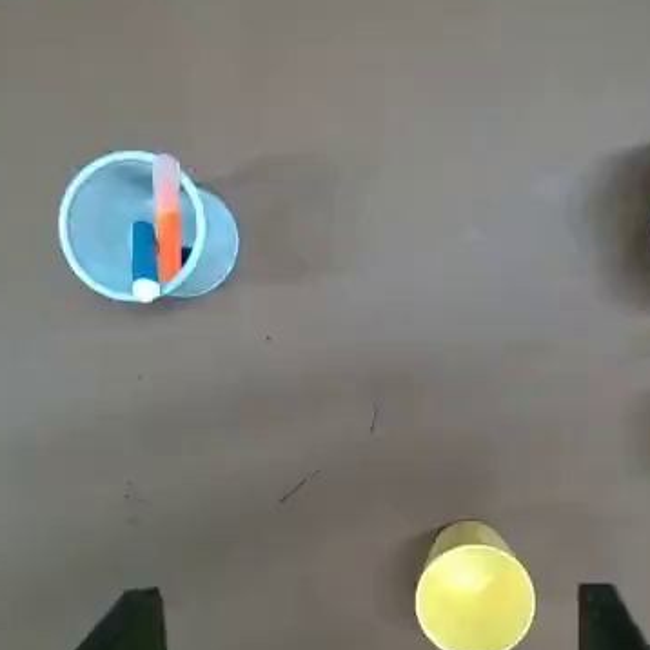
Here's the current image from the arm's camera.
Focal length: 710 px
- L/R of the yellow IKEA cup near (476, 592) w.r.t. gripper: right
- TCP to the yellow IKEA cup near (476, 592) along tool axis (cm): 31.7
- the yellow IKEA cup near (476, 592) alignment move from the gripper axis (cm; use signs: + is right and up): 4.9, -15.7
